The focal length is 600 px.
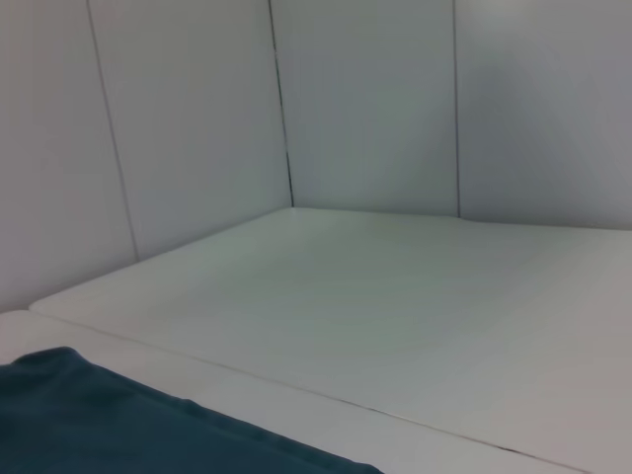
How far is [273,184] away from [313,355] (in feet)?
2.225

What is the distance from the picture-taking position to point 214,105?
109.4cm

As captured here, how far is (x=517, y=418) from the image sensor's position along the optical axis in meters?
0.466

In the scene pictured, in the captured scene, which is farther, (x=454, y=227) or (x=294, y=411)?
(x=454, y=227)

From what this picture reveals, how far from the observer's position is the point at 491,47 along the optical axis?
36.36 inches

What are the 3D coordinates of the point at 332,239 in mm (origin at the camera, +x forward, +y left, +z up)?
(1021, -18, 0)

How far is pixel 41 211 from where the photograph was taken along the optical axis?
89.0 centimetres

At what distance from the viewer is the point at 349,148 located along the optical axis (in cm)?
114.7

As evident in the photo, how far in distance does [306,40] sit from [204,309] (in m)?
0.593

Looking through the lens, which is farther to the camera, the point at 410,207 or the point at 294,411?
the point at 410,207

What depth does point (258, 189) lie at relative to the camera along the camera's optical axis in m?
1.213

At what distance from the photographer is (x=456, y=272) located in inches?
31.56

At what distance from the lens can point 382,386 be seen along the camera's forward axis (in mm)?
532

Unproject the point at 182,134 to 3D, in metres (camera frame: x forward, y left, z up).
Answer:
(1.052, 0.245, 0.183)

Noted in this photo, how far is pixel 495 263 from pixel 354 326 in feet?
0.860

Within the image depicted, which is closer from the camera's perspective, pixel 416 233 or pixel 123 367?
pixel 123 367

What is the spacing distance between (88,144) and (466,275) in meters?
0.598

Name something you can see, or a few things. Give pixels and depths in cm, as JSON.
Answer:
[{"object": "shirt", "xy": [110, 426], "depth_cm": 51.6}]
